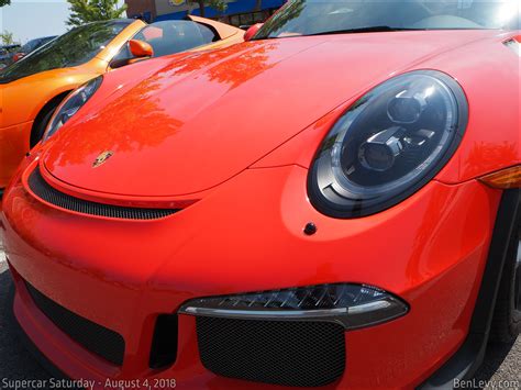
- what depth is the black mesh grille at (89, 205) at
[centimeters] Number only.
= 175.9
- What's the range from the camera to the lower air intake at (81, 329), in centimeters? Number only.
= 175.9
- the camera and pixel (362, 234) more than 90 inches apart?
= Nope
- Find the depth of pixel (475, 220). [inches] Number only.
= 61.4
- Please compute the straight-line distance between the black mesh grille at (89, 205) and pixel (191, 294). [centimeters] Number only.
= 40.3
